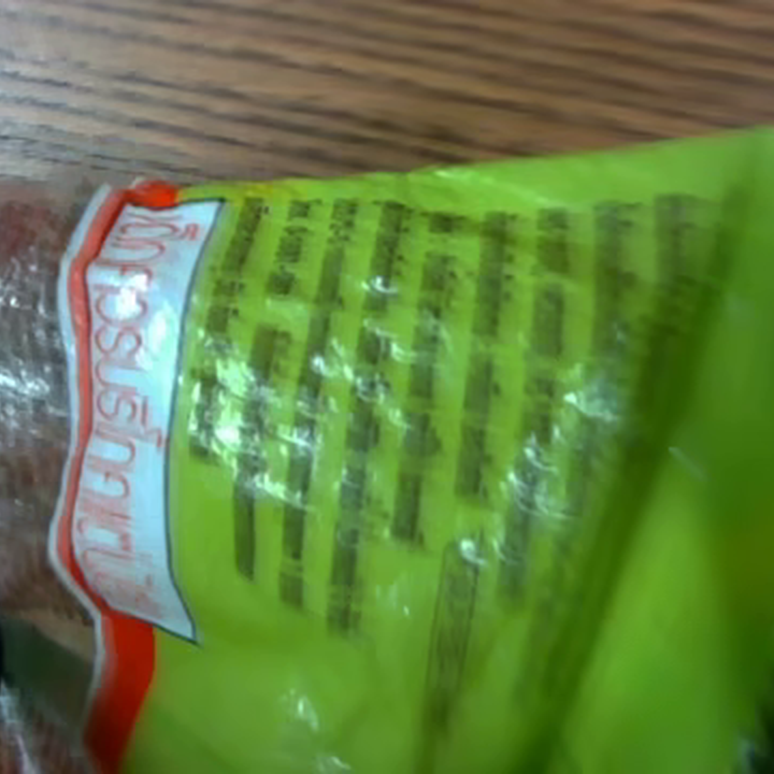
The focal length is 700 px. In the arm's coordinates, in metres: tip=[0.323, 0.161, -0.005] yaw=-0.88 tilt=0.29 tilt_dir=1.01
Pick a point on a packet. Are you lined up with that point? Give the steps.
Packet: at (357, 450)
Where the gripper would land: (333, 640)
Gap right in the picture ~ 0.004 m
Gap up in the picture ~ 0.029 m
Picture right, in the arm's axes = (cos(yaw), sin(yaw)) = (cos(-0.88), sin(-0.88)) = (0.637, -0.771)
Picture up, in the arm's axes = (-sin(yaw), cos(yaw)) = (0.771, 0.637)
Move = gap right * picture right + gap up * picture up = 0.004 * (0.637, -0.771) + 0.029 * (0.771, 0.637) = (0.025, 0.015) m
Goal = tip + move = (0.323, 0.161) + (0.025, 0.015) = (0.348, 0.176) m
Distance to move = sqrt(0.025**2 + 0.015**2) = 0.029 m
Lined up (within 0.02 m)? 0.029 >= 0.02, so no
